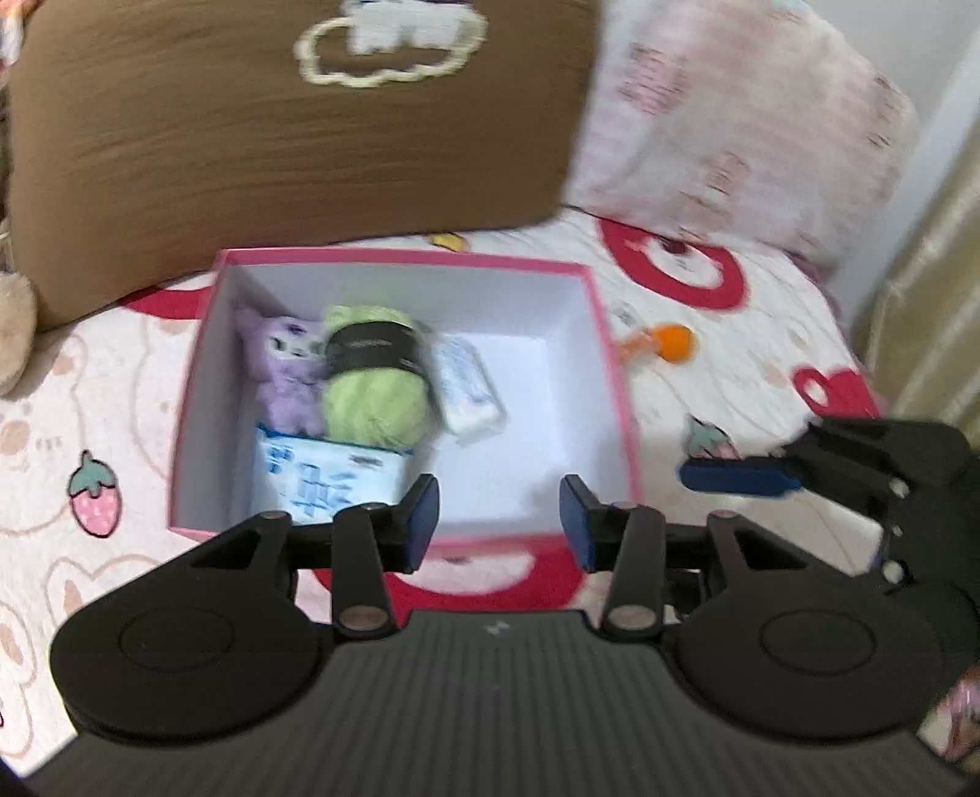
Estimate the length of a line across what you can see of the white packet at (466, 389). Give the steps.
True size ~ 9.4 cm
Edges: (450, 334), (480, 435)
Apparent size = sqrt((480 - 450)**2 + (435 - 334)**2) = 105 px
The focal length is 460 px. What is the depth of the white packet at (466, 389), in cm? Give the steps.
Distance = focal length * true size / apparent size = 460 * 9.4 / 105 = 41.2 cm
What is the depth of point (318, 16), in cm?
26.2
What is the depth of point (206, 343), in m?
0.271
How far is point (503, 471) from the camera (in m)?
0.377
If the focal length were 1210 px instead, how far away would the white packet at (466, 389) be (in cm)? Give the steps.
Distance = focal length * true size / apparent size = 1210 * 9.4 / 105 = 108.3 cm
